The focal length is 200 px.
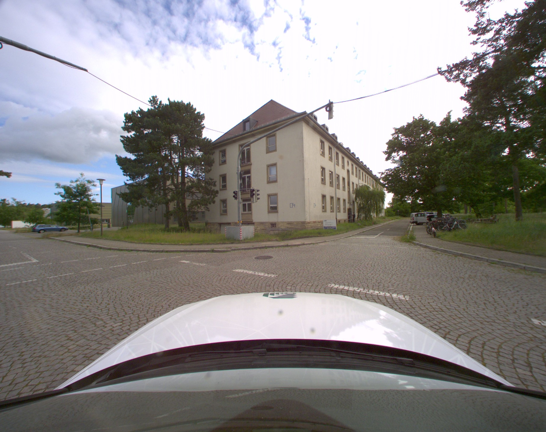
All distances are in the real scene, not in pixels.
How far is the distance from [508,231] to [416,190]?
47.1 ft

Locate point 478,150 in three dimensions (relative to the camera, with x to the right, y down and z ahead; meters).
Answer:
(8.11, -2.54, 8.21)

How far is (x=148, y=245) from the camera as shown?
13020mm

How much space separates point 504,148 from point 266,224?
19.6 m

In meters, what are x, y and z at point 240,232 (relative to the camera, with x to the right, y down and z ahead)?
(-2.38, 1.12, 13.26)

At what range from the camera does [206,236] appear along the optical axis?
543 inches

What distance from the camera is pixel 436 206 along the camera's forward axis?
2214 cm

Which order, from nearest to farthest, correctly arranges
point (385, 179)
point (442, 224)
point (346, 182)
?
point (442, 224), point (385, 179), point (346, 182)

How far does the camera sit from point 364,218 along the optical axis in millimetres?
36671

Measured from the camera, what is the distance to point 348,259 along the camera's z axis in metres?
7.29

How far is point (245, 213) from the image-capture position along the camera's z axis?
1027 inches

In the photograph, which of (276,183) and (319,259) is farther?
(276,183)

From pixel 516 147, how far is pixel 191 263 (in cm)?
1302

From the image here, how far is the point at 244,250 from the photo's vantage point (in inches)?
414

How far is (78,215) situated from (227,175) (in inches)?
735

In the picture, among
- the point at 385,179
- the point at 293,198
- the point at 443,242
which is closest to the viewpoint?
the point at 443,242

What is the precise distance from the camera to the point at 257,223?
82.1 ft

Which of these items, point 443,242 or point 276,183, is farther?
point 276,183

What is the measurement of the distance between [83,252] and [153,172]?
13.3 metres

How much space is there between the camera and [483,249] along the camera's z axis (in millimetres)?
8263

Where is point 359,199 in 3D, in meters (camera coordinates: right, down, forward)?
(15.33, -2.72, 37.83)

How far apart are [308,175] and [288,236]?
726 centimetres

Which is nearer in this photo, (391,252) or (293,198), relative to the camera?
(391,252)
